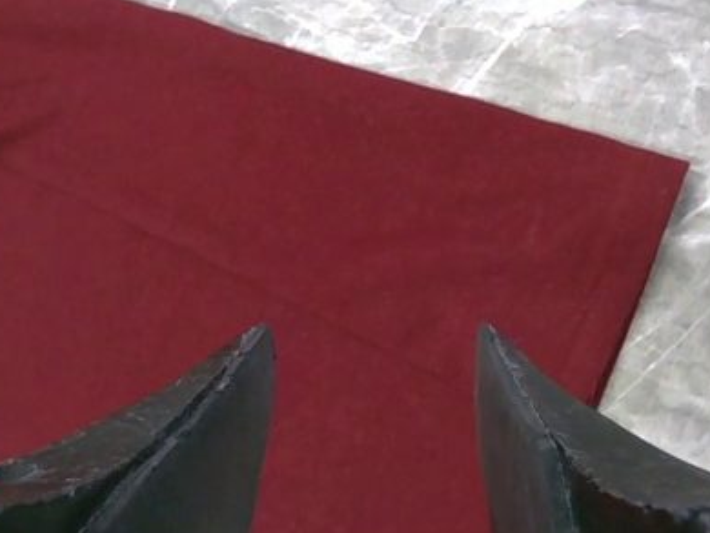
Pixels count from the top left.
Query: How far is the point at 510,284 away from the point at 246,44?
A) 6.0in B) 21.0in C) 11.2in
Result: A) 6.0in
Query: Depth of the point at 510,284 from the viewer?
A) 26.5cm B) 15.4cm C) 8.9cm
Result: A) 26.5cm
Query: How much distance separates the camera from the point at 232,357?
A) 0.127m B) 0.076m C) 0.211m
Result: A) 0.127m
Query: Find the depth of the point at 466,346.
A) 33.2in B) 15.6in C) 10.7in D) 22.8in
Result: C) 10.7in
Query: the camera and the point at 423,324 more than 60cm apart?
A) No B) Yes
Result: A) No
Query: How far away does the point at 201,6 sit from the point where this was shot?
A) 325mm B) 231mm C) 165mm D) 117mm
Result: A) 325mm
